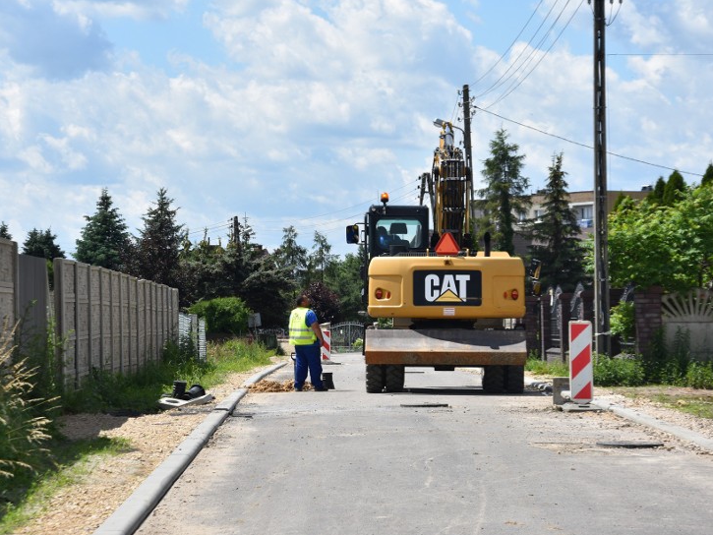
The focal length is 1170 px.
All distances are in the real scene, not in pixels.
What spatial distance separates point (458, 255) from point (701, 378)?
4.85 metres

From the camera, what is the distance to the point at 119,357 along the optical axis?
20.3 metres

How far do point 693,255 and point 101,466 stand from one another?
15404 millimetres

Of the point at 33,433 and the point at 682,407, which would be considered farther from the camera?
the point at 682,407

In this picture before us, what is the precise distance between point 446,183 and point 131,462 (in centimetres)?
1516

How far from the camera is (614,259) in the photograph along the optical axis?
2425cm

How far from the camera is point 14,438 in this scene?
378 inches

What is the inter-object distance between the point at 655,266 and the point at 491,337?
5195mm

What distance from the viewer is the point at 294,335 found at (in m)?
20.9

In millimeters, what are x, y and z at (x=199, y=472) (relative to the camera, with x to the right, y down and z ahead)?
(-1383, 1802, 10320)

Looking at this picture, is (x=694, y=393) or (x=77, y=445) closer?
(x=77, y=445)

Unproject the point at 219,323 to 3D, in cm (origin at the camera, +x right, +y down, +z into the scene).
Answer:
(-560, 228, 4808)

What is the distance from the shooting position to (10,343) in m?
12.6

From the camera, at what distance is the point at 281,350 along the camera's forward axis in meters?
48.1

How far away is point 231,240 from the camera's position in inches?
2717

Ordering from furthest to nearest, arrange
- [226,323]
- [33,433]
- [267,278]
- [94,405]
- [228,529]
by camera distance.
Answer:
[267,278] > [226,323] > [94,405] > [33,433] > [228,529]

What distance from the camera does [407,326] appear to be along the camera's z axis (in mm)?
21073

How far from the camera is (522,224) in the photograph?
74250mm

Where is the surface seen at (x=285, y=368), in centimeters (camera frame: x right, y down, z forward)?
(-211, 300, 3494)

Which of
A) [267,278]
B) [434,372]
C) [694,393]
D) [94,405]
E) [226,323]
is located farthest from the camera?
[267,278]

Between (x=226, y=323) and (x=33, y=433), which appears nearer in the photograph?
(x=33, y=433)

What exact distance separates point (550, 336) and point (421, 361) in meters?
11.6

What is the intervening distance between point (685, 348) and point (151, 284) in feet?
37.7
